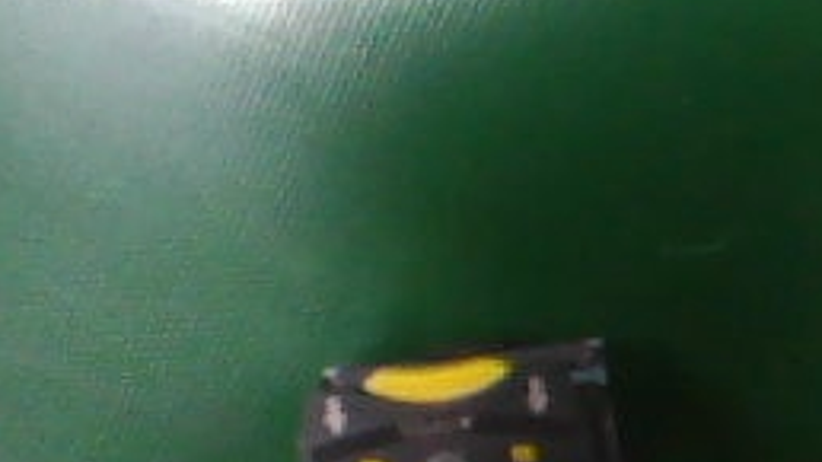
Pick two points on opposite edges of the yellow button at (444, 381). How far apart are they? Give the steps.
Actual size ≈ 1.1 cm
Endpoints: (368, 389), (507, 375)
Apparent size = √((507 - 368)² + (389 - 375)²) = 140 px
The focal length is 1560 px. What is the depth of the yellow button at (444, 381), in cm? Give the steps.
Distance = focal length · actual size / apparent size = 1560 · 1.1 / 140 = 12.3 cm
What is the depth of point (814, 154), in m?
0.179
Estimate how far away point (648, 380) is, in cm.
18.3
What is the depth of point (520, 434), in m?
0.113
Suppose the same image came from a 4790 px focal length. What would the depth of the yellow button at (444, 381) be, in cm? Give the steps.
Distance = focal length · actual size / apparent size = 4790 · 1.1 / 140 = 37.6 cm
